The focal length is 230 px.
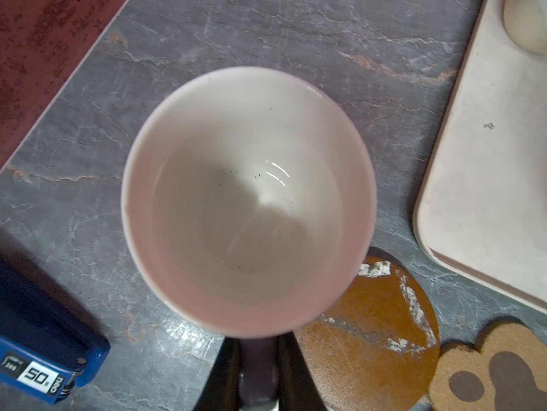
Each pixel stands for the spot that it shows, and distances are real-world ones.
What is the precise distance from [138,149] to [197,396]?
7.50 inches

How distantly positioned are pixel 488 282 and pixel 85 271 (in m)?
0.332

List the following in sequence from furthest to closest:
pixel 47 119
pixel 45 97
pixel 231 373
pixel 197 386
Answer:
pixel 45 97 → pixel 47 119 → pixel 197 386 → pixel 231 373

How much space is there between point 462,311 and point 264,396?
8.23 inches

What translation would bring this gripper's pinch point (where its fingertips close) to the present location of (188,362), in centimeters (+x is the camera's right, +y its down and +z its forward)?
(-6.1, 6.7, 8.7)

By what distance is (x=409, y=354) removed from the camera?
181 mm

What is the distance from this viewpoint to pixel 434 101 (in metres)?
0.222

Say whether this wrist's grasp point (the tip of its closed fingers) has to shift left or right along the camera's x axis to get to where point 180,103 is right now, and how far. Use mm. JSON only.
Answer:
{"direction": "left", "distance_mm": 24}

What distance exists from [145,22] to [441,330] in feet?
1.224

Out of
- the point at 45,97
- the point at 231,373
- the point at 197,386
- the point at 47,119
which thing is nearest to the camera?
the point at 231,373

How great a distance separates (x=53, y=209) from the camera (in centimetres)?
19.1

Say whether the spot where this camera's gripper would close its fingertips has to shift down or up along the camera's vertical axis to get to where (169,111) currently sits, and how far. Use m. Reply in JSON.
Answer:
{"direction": "up", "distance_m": 0.079}

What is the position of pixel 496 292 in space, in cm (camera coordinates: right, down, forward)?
(18.0, 6.6, 20.1)

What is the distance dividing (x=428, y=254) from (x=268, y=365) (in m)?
0.170

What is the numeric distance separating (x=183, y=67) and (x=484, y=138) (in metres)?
0.281

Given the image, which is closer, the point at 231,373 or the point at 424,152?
the point at 231,373

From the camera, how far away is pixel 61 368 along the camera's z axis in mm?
147

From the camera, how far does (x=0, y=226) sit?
187 mm

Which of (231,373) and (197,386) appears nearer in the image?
(231,373)

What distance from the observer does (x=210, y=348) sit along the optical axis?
18.3 centimetres

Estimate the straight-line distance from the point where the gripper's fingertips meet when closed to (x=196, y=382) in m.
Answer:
0.129

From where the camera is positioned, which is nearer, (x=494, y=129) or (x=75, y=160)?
(x=75, y=160)

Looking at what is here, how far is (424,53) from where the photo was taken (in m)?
0.229

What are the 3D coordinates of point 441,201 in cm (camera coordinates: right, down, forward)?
(14.2, -0.3, 20.5)

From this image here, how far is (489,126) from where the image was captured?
8.55 inches

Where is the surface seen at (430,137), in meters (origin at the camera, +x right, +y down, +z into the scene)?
(0.140, -0.057, 0.217)

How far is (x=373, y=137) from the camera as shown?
214 millimetres
